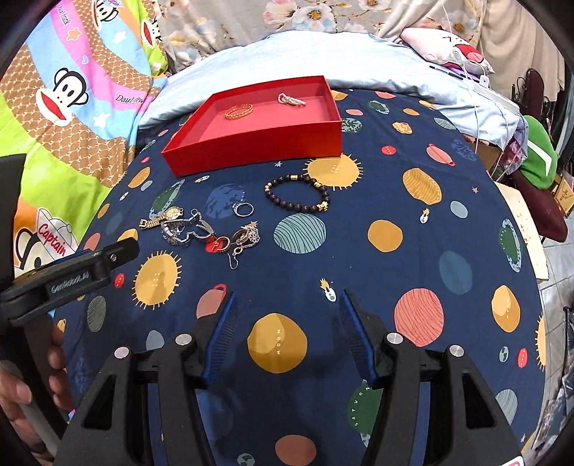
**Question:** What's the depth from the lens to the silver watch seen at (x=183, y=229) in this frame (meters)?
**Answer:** Measured from the camera, the silver watch seen at (x=183, y=229) is 0.236 meters away.

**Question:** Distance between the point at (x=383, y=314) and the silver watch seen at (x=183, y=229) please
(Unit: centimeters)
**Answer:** The distance separating the point at (x=383, y=314) and the silver watch seen at (x=183, y=229) is roughly 22.3 centimeters.

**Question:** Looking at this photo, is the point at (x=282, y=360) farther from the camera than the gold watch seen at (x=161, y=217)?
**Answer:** No.

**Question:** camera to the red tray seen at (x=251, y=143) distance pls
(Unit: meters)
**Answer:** Seen from the camera, the red tray seen at (x=251, y=143) lies at a depth of 0.247 meters.

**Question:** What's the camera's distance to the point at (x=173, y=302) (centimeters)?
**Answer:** From the viewpoint of this photo, the point at (x=173, y=302) is 18.7 centimeters away.

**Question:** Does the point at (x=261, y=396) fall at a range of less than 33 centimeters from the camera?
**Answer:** Yes.

